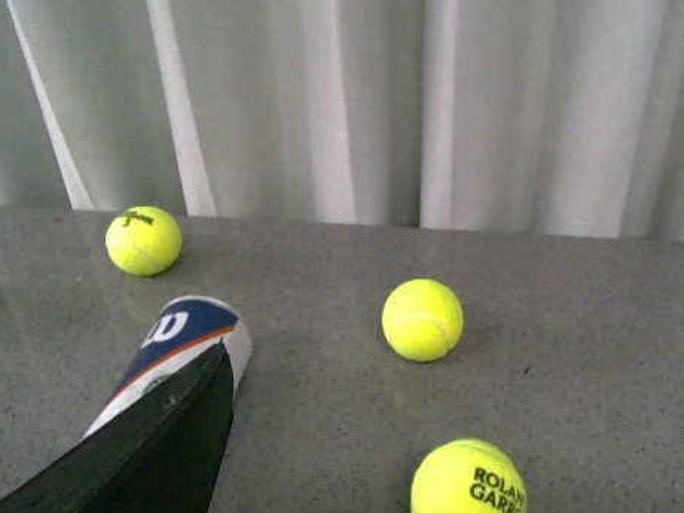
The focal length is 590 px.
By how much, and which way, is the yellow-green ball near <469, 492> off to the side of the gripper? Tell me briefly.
From here, 1.8cm right.
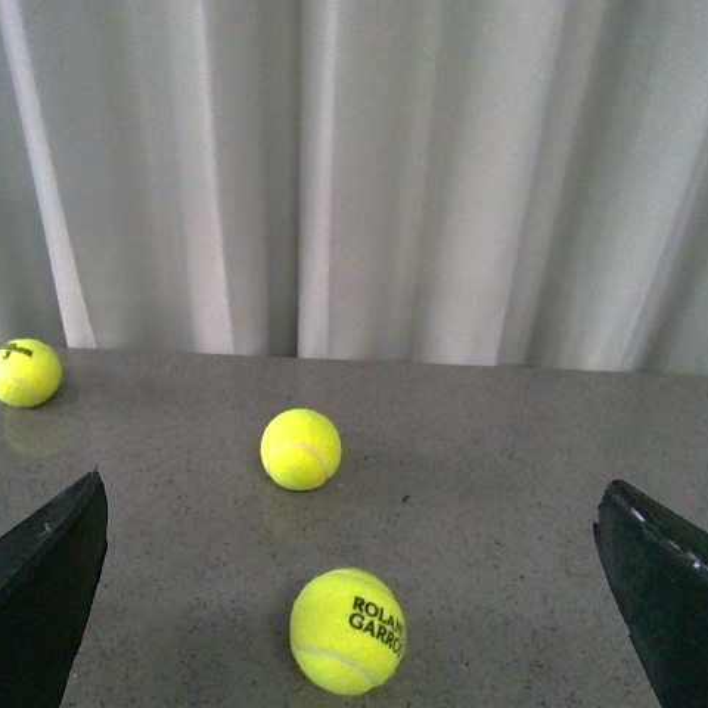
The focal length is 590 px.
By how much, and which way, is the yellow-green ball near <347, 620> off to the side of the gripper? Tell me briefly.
From here, 2.1cm right.
